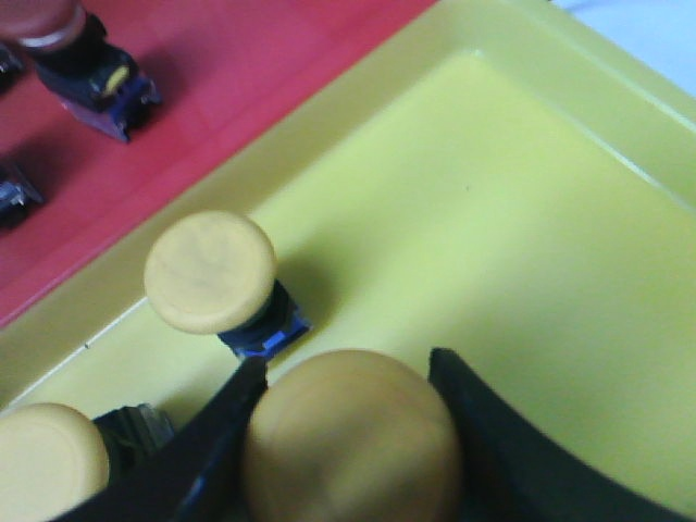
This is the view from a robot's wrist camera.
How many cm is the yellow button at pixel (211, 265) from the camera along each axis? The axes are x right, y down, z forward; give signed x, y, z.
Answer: (-3.8, 0.5, 15.4)
